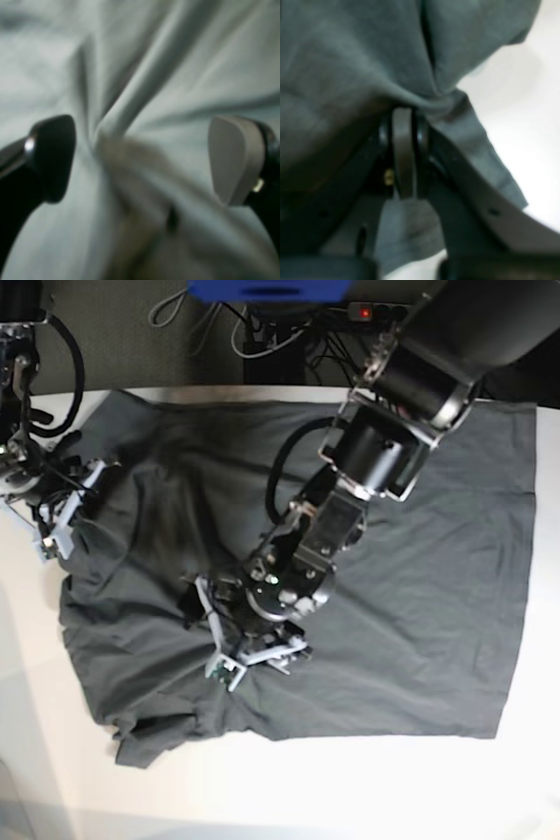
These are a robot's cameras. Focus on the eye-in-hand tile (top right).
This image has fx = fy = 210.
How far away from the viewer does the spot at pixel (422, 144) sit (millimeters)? Approximately 88 millimeters.
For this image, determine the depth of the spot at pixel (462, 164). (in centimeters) 8 centimeters or so.
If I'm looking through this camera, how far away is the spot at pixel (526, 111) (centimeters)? Close to 14 centimeters.
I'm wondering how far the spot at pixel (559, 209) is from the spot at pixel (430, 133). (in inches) Around 5 inches, point to point.
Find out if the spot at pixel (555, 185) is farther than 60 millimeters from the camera Yes.
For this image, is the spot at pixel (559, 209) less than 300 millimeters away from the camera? Yes.
